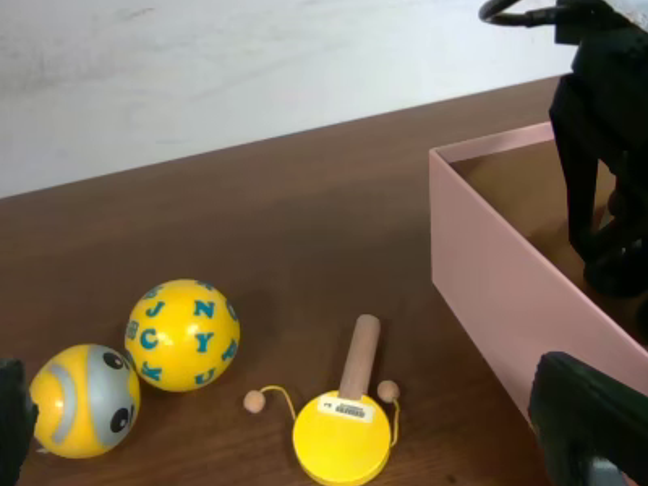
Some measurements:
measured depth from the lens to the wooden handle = 31 cm
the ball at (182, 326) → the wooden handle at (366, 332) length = 11 cm
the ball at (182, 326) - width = 6 cm
